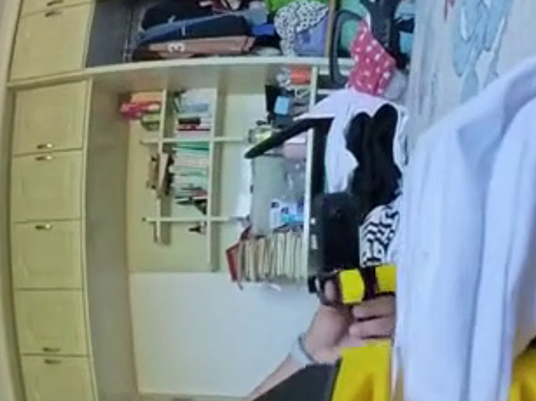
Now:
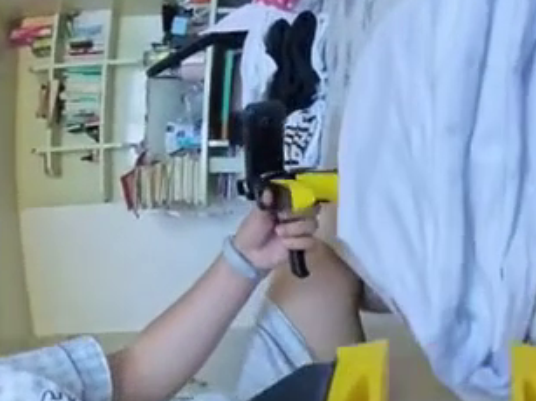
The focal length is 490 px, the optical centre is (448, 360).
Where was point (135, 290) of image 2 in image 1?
[237, 357]
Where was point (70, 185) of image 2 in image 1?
[178, 254]
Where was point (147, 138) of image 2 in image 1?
[252, 213]
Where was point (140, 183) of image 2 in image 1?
[244, 257]
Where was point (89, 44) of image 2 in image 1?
[197, 120]
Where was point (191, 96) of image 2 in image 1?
[293, 175]
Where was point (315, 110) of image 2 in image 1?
[397, 206]
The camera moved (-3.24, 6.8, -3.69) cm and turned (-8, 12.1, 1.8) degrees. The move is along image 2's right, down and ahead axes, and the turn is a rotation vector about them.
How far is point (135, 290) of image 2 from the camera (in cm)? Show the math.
Same point in image 1: (237, 357)
Lens distortion: too large to triangulate
Depth: about 266.7 cm
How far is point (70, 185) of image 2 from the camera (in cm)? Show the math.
Same point in image 1: (178, 254)
Lens distortion: too large to triangulate
Depth: about 227.6 cm
